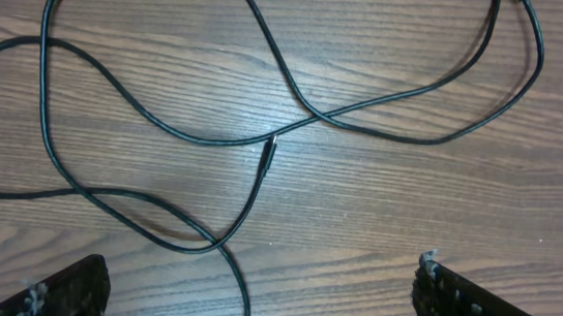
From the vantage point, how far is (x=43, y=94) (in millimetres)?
251

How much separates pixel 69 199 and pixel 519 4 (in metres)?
0.437

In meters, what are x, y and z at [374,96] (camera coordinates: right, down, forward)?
(0.081, -0.054, 0.300)

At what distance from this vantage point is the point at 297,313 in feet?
0.943

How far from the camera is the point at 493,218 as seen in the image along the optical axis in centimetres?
32.0

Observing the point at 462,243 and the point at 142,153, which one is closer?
the point at 142,153

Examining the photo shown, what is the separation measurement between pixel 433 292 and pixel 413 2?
29.4 centimetres

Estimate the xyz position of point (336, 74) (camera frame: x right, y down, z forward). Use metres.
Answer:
(0.048, -0.072, 0.295)

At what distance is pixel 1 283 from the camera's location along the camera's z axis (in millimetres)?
247

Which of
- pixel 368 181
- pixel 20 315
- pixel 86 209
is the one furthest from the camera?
pixel 368 181

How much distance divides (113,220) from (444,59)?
0.320m

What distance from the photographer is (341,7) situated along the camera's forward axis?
11.65 inches

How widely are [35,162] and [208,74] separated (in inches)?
5.99

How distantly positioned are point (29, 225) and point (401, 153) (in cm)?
31.2

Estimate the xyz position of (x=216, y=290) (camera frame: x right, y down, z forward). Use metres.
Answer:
(-0.054, 0.110, 0.276)

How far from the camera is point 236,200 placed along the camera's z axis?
0.914 ft

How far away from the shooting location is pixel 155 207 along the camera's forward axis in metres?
0.267

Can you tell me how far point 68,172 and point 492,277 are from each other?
1.252 ft

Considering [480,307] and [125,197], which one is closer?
[480,307]

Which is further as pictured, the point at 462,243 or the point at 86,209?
the point at 462,243

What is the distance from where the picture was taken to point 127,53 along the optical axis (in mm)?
264

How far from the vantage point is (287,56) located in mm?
287

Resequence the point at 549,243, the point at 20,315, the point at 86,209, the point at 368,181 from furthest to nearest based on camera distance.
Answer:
the point at 549,243
the point at 368,181
the point at 86,209
the point at 20,315
